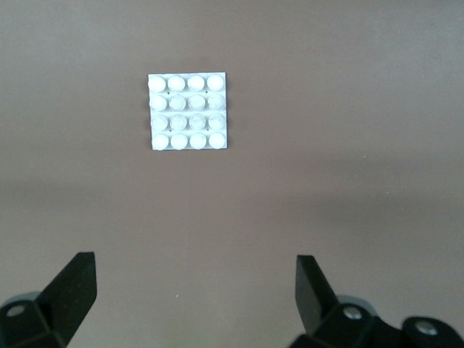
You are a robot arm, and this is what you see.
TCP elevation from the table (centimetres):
42
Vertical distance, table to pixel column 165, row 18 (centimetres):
0
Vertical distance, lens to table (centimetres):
57
